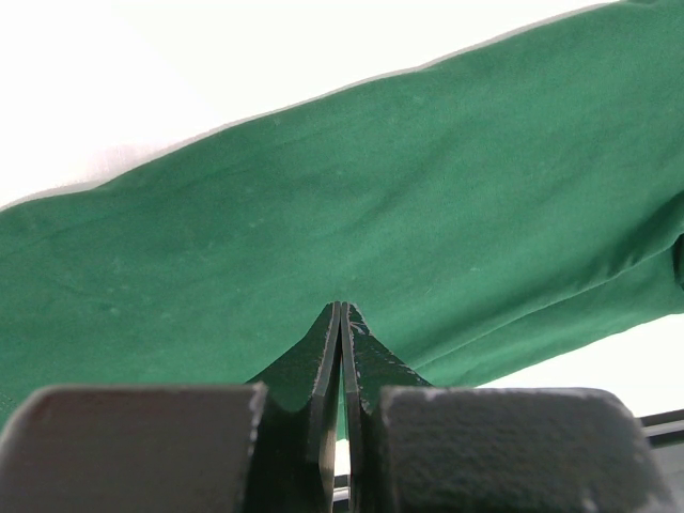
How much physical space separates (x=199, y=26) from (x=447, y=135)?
109 mm

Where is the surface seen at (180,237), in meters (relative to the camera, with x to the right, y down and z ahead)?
(-0.071, -0.011, 0.181)

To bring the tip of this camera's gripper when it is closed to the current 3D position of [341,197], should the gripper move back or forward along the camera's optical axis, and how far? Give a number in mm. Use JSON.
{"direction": "forward", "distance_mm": 40}

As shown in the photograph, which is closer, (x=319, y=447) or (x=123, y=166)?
(x=319, y=447)

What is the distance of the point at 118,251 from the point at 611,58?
23.5 centimetres

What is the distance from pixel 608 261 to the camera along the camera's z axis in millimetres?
238

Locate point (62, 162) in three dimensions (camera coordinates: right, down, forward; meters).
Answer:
(-0.110, -0.039, 0.162)

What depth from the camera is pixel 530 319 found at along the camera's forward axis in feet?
0.814

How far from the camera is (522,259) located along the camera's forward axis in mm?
225

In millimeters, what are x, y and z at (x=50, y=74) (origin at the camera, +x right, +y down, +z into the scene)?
(-106, -68, 149)

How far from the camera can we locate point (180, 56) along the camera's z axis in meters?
0.155

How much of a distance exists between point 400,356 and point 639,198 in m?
0.156

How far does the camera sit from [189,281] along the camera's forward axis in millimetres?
190

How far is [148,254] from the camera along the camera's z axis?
0.181 m

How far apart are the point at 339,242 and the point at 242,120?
0.225 feet

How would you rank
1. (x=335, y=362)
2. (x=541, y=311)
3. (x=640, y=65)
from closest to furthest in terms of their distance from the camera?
(x=335, y=362) → (x=640, y=65) → (x=541, y=311)

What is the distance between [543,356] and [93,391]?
278 millimetres

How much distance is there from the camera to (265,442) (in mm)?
36

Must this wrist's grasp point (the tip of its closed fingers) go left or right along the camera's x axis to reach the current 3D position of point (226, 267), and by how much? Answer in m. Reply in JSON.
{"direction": "left", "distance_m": 0.053}

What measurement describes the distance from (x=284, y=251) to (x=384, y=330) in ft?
0.237

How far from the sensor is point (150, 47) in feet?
0.500

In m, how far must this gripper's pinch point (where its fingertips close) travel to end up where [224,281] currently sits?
0.071

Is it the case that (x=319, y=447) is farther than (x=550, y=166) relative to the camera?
No

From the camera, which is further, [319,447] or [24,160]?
[24,160]

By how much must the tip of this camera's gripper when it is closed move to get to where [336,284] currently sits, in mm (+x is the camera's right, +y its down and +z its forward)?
(-3, -6, 59)

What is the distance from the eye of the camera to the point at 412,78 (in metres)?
0.174

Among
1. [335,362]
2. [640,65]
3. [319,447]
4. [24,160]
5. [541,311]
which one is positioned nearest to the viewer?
[319,447]
